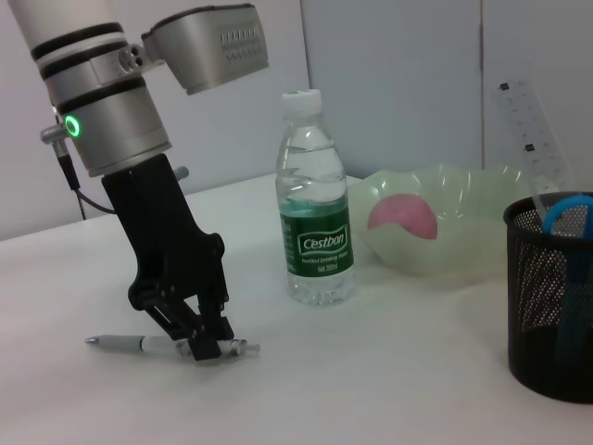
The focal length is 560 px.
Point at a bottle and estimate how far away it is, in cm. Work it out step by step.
Position in the image: (315, 211)
Opposite edges: (298, 91), (327, 304)
Apparent size = sqrt((327 - 298)^2 + (304 - 91)^2) = 215 px
Real size: about 17.9 cm
Distance = focal length * real size / apparent size = 560 * 17.9 / 215 = 46.6 cm
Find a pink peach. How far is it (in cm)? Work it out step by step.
Position in the image: (402, 215)
Opposite edges: (373, 208), (435, 219)
Apparent size = sqrt((435 - 373)^2 + (219 - 208)^2) = 63 px
Real size: about 6.0 cm
Distance = focal length * real size / apparent size = 560 * 6.0 / 63 = 53.3 cm
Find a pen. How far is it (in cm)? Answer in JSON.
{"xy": [157, 345], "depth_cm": 44.9}
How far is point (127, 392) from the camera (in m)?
0.399
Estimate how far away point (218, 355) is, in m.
0.409
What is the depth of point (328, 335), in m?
0.438
